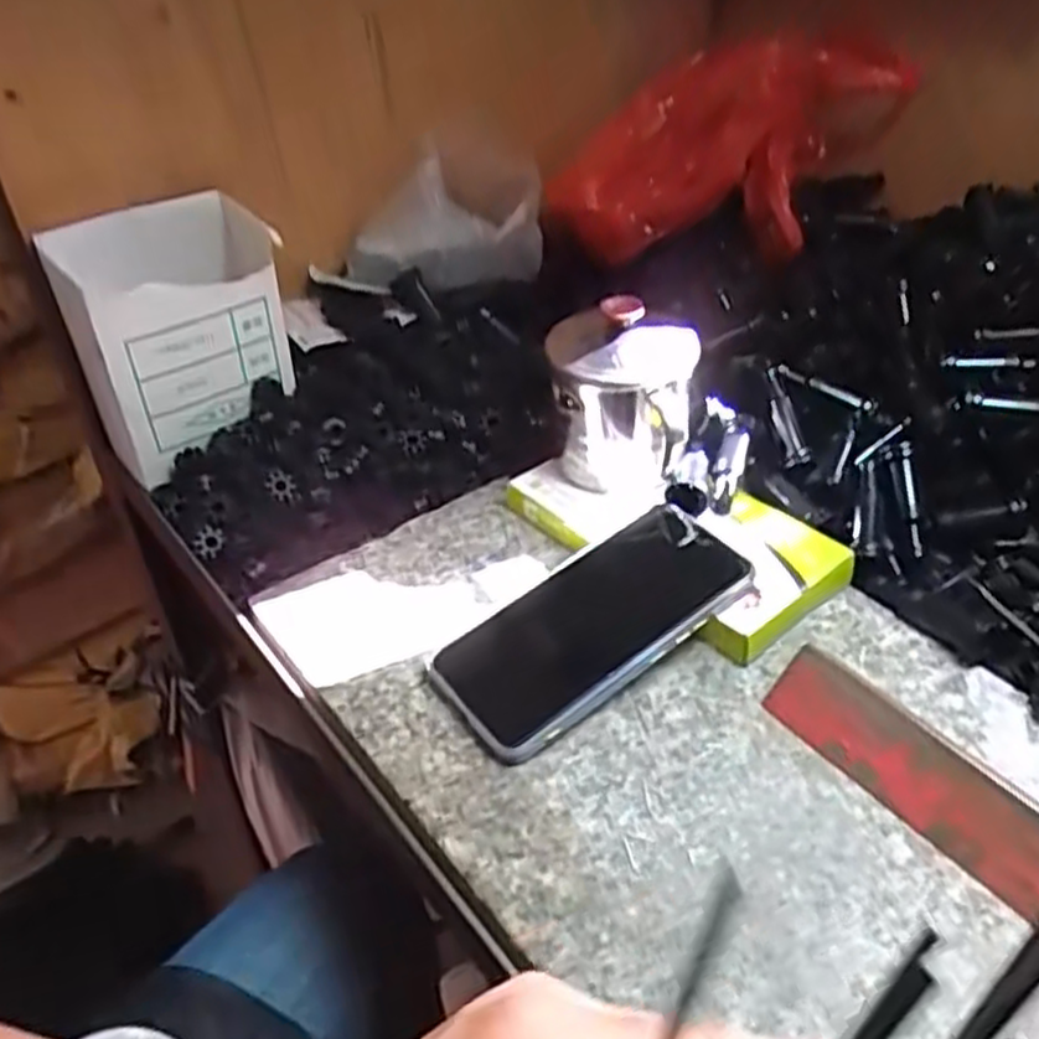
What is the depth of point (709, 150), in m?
0.655
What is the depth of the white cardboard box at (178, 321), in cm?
56.9
